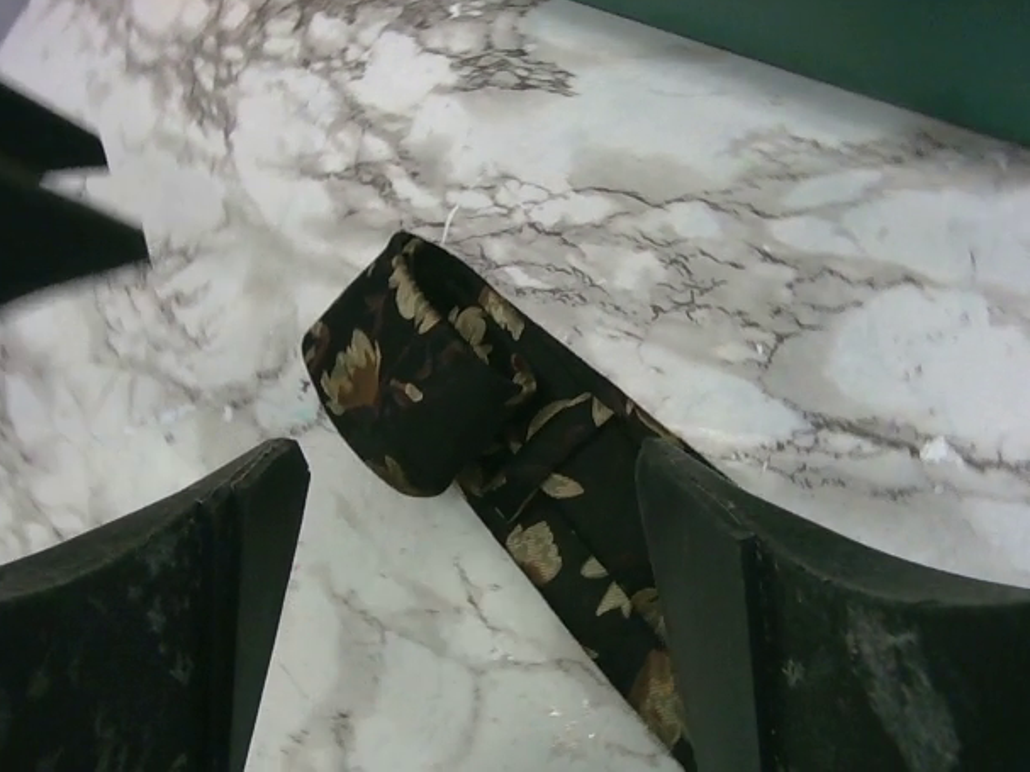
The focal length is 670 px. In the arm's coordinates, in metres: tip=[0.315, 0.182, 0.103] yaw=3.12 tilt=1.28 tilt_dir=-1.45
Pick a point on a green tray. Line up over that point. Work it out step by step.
Green tray: pixel (925, 34)
Going straight down, the gripper lands at: (575, 506)
Gap right in the picture ≈ 0.120 m
Gap up in the picture ≈ 0.115 m
Picture right, in the arm's axes = (cos(yaw), sin(yaw)) = (cos(3.12), sin(3.12)) = (-1.000, 0.022)
Picture up, in the arm's axes = (-sin(yaw), cos(yaw)) = (-0.022, -1.000)
Move = gap right · picture right + gap up · picture up = 0.120 · (-1.000, 0.022) + 0.115 · (-0.022, -1.000) = (-0.123, -0.112) m
New position = tip + move = (0.315, 0.182) + (-0.123, -0.112) = (0.192, 0.070) m
Length of the move = √((-0.123)² + (-0.112)²) = 0.166 m
Lined up before the move (within 0.02 m)? 0.166 ≥ 0.02, so no
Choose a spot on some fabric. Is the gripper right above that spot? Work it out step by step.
Fabric: pixel (443, 386)
Going straight down, the gripper lands at: (575, 506)
Gap right in the picture ≈ -0.023 m
Gap up in the picture ≈ 0.031 m
Picture right, in the arm's axes = (cos(yaw), sin(yaw)) = (cos(3.12), sin(3.12)) = (-1.000, 0.022)
Picture up, in the arm's axes = (-sin(yaw), cos(yaw)) = (-0.022, -1.000)
Move = gap right · picture right + gap up · picture up = -0.023 · (-1.000, 0.022) + 0.031 · (-0.022, -1.000) = (0.022, -0.032) m
New position = tip + move = (0.315, 0.182) + (0.022, -0.032) = (0.337, 0.150) m
Length of the move = √(0.022² + (-0.032)²) = 0.039 m
Lined up (within 0.02 m)? 0.039 ≥ 0.02, so no
